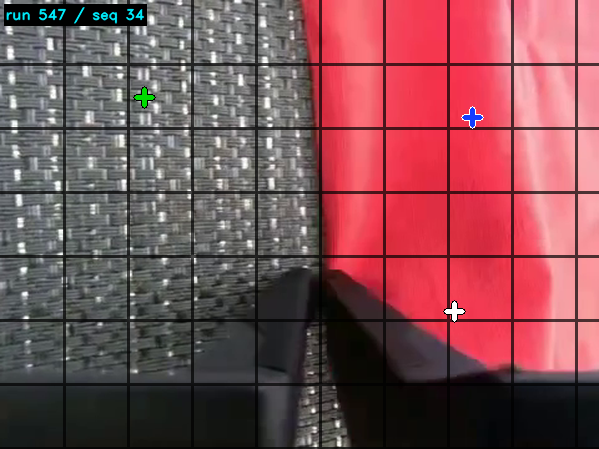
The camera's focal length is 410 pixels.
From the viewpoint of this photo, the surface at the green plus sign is 88 millimetres away.
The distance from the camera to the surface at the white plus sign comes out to 119 millimetres.
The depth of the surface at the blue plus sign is 119 millimetres.
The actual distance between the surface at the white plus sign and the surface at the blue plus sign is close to 56 millimetres.
